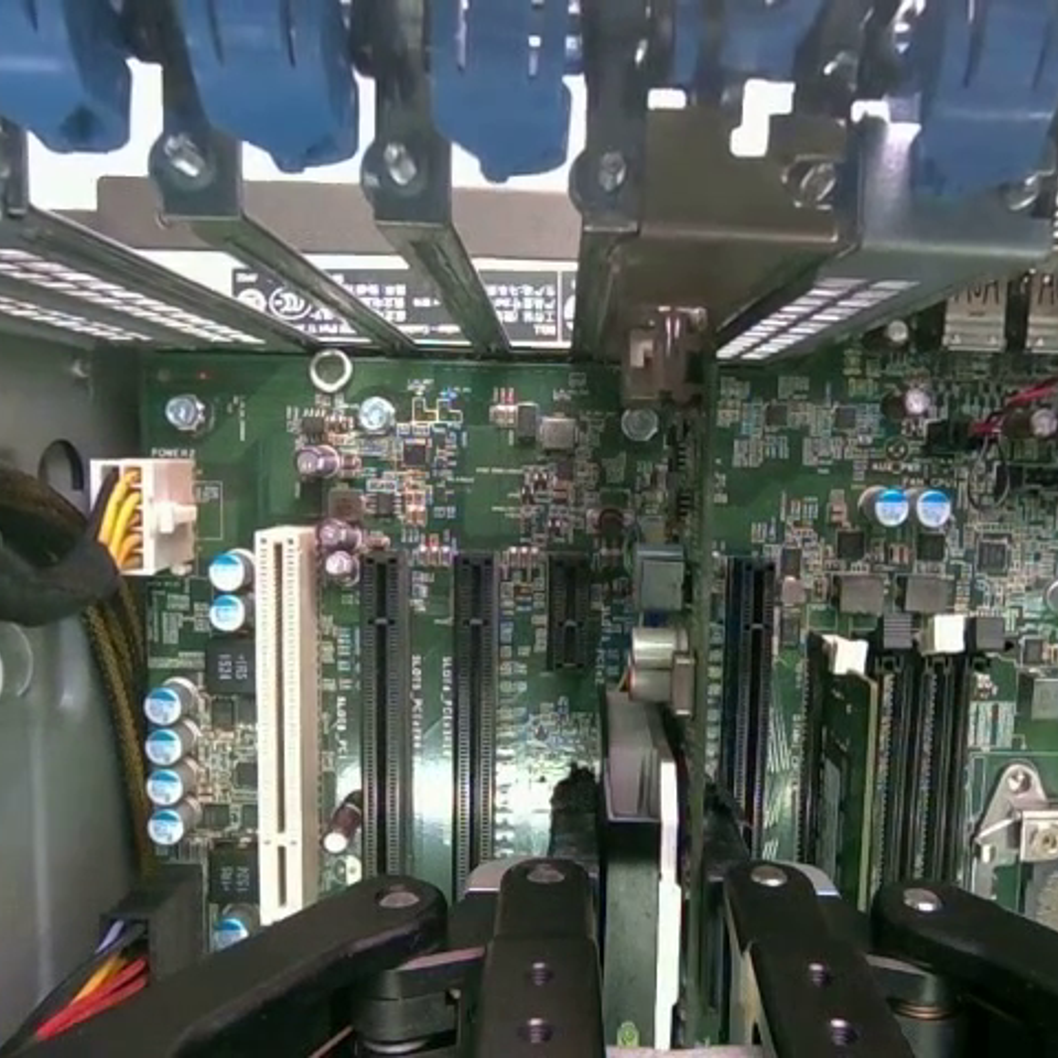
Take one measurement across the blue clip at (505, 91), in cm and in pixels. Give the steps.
Physical span: about 1.1 cm
Edges: (433, 91), (567, 91)
Span in the image = 567 - 433 = 134 px
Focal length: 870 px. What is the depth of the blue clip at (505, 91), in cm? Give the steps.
Depth = focal length * physical span / span in the image = 870 * 1.1 / 134 = 7.1 cm
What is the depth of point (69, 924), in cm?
17.7
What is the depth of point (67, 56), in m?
0.070
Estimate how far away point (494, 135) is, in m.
0.077
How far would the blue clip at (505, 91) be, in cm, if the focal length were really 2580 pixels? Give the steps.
Depth = focal length * physical span / span in the image = 2580 * 1.1 / 134 = 21.2 cm
